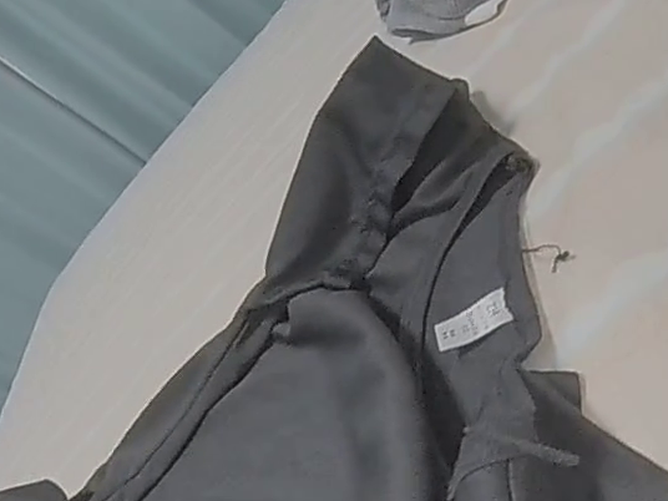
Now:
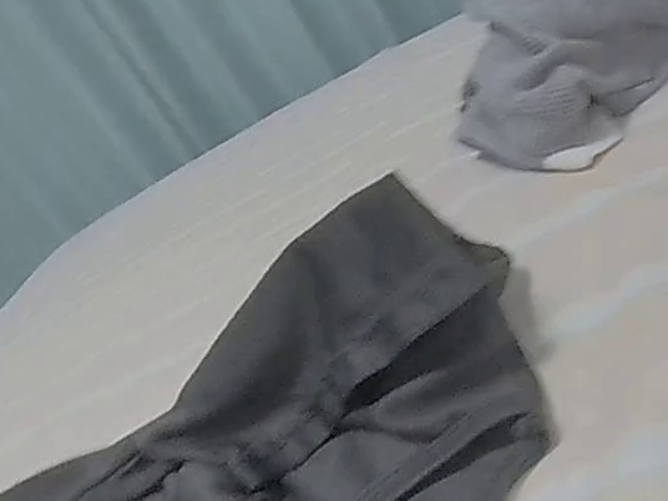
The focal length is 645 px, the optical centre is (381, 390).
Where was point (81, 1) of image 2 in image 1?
out of view
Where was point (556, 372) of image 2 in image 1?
[521, 134]
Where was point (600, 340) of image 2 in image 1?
[544, 105]
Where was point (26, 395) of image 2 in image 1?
[104, 378]
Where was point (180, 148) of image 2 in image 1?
[126, 154]
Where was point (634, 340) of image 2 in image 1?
[566, 94]
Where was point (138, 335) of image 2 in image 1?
[187, 284]
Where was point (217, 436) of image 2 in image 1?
[309, 269]
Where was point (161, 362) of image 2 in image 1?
[220, 285]
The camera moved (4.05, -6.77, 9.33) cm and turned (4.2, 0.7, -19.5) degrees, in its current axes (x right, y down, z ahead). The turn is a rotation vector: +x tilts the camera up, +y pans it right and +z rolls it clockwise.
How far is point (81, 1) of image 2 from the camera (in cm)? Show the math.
Match in image 1: out of view, so can't triangulate
Depth ≈ 134.6 cm
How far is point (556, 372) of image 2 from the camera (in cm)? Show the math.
Match in image 1: (521, 134)
Lens distortion: too large to triangulate
Depth ≈ 21.5 cm
